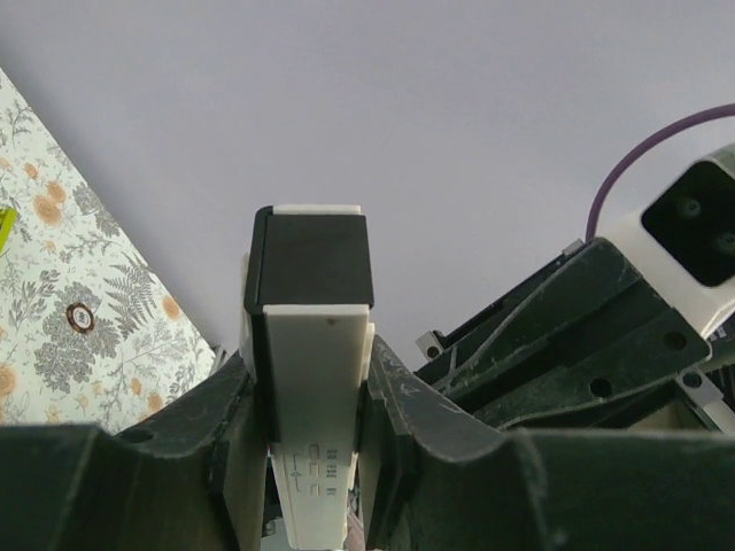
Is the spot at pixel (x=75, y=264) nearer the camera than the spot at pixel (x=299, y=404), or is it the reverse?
The spot at pixel (x=299, y=404).

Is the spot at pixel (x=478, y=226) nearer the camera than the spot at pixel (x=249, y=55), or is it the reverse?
The spot at pixel (x=249, y=55).

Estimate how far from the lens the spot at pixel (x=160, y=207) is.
About 29.1 inches.

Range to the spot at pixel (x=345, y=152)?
About 28.2 inches.

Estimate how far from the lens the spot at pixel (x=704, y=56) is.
About 26.2 inches.

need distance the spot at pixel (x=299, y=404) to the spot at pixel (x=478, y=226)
About 27.6 inches.

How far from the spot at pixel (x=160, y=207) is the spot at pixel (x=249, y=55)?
About 10.4 inches.

